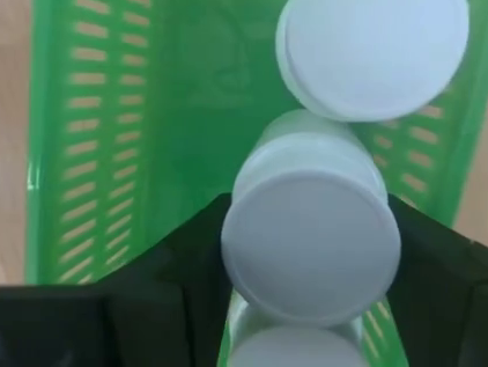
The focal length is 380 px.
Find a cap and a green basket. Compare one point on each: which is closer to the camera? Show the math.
Cap: pixel (238, 263), depth ~ 7.8 cm
Green basket: pixel (101, 124), depth ~ 12.1 cm
Comparison: 7.8 < 12.1
Closer to the camera: cap
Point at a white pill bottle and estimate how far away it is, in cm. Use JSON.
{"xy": [310, 234], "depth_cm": 7.6}
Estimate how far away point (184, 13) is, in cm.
14.3
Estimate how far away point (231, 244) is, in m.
0.077
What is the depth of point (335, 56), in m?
0.079
